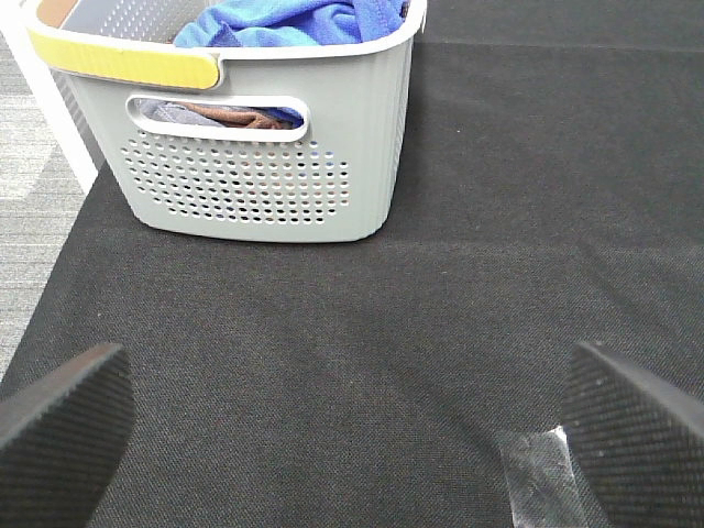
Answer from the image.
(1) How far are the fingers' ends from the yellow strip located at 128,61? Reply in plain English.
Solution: I'd put it at 284 millimetres.
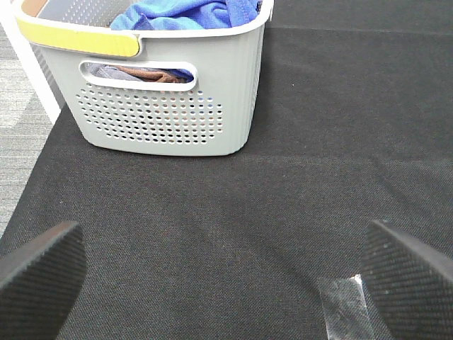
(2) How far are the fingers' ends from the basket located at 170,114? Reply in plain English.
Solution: I'd put it at 301 millimetres.
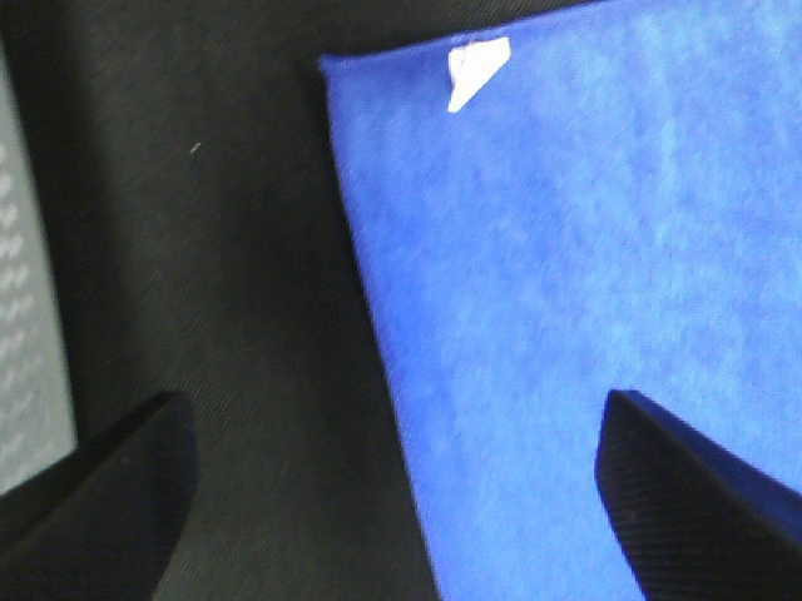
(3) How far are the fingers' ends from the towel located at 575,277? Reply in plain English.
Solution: I'd put it at 179 millimetres.
